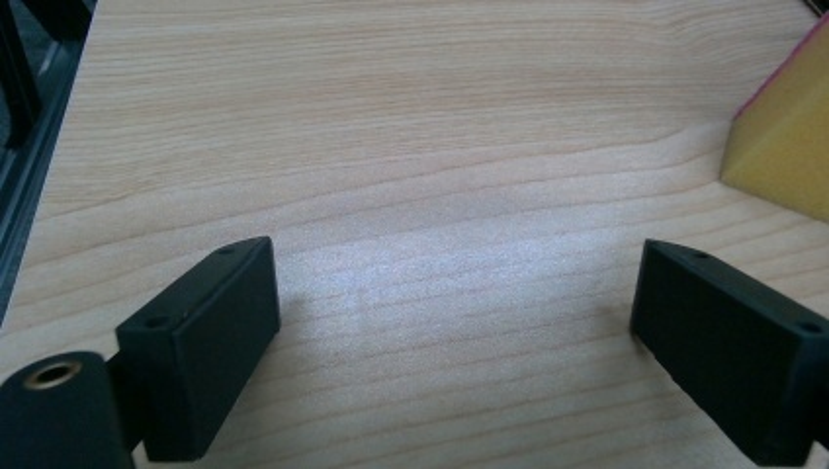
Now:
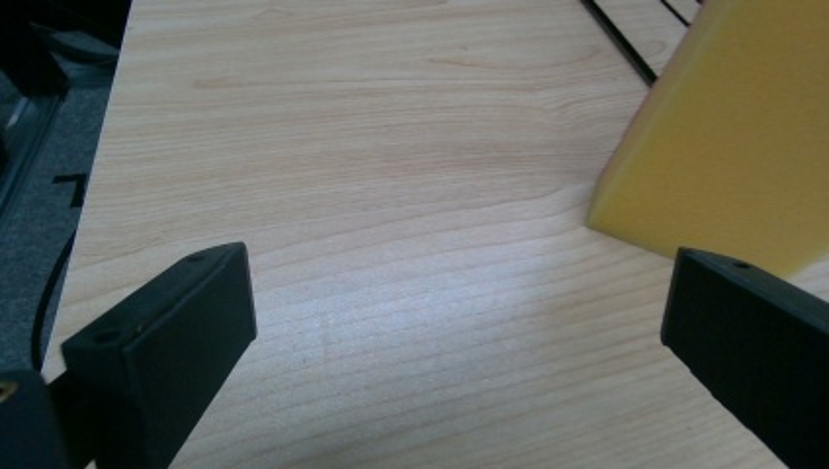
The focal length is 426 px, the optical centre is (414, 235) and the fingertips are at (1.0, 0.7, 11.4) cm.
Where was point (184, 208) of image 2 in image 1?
[183, 143]
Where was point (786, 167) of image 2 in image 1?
out of view
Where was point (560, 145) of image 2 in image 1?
[676, 73]
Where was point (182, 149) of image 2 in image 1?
[183, 69]
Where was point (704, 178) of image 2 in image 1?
out of view
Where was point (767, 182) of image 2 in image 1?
out of view
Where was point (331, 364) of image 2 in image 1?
[371, 360]
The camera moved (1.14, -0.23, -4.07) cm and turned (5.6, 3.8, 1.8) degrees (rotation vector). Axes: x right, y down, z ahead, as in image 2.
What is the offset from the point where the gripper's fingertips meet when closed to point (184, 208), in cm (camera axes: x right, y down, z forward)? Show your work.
Same point in image 1: (183, 143)
Lens distortion: small
Corrected for the turn = (183, 143) rotated by (-5.6, -3.8, -1.8) degrees = (147, 191)
Shift in x = 147 − 184 = -37 px
Pixels from centre = 147 − 414 = -267 px
Depth = (focal length × move right − pixels from centre × move ahead) ÷ shift = (426 × 1.14 − (-267) × (-4.07)) ÷ (-37) = (485.64 − 1086.69) ÷ (-37) = -601.05 ÷ (-37) = 16.2 cm
Right of the camera = (x − centre x) × depth ÷ focal length = (184 − 414) × 16.2 ÷ 426 = -8.7 cm
Down from the camera = (y − centre y) × depth ÷ focal length = (208 − 235) × 16.2 ÷ 426 = -1.0 cm
From the fingertips = (right, down, depth) − fingertips = (-8.7, -1.0, 16.2) − (1.0, 0.7, 11.4) = (-9.7, -1.7, 4.8) cm
If I closed now, would that point be between the fingertips? no
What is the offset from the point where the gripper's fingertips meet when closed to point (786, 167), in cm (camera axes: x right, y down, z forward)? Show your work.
Same point in image 1: out of view, so can't triangulate
Estimated depth ≈ 11.9 cm
Right of the camera = (x − centre x) × depth ÷ focal length = (786 − 414) × 11.9 ÷ 426 = 10.4 cm
Down from the camera = (y − centre y) × depth ÷ focal length = (167 − 235) × 11.9 ÷ 426 = -1.9 cm
From the fingertips = (right, down, depth) − fingertips = (10.4, -1.9, 11.9) − (1.0, 0.7, 11.4) = (9.4, -2.6, 0.5) cm
If I closed now, would that point be between the fingertips? no
